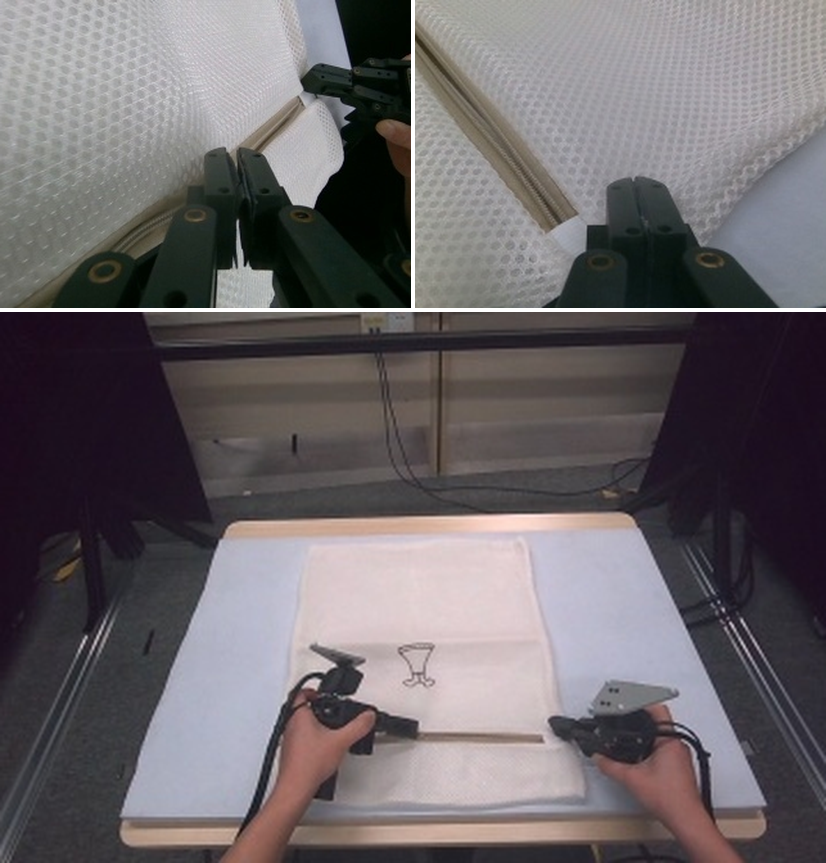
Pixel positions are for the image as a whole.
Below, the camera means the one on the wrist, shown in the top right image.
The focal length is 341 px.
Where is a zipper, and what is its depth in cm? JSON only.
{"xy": [484, 133], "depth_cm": 11.6}
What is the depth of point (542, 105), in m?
0.119
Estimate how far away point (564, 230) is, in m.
0.091
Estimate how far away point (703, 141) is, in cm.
11.3
